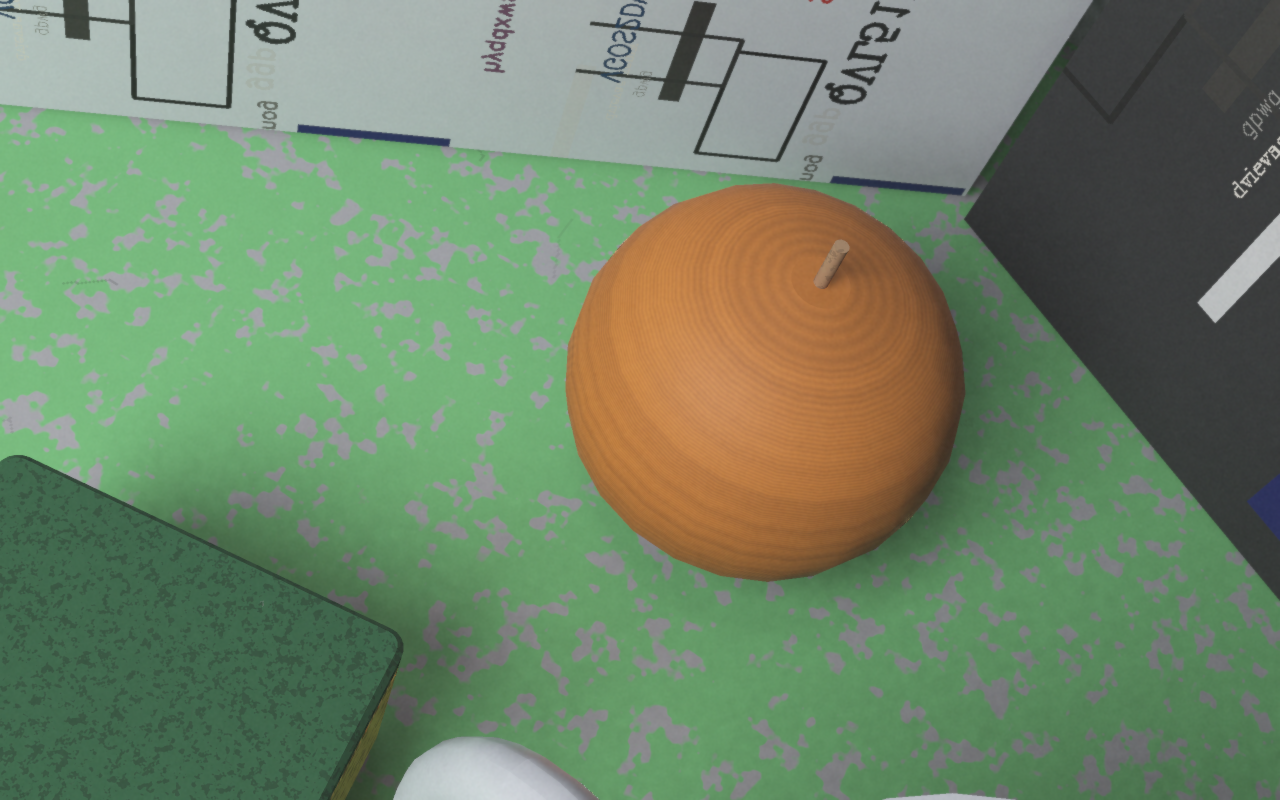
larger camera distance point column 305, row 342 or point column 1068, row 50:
Point column 1068, row 50
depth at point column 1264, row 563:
34.4 centimeters
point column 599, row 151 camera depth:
35.7 centimeters
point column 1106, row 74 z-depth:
32.5 centimeters
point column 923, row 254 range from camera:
36.9 centimeters
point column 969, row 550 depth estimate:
33.5 centimeters
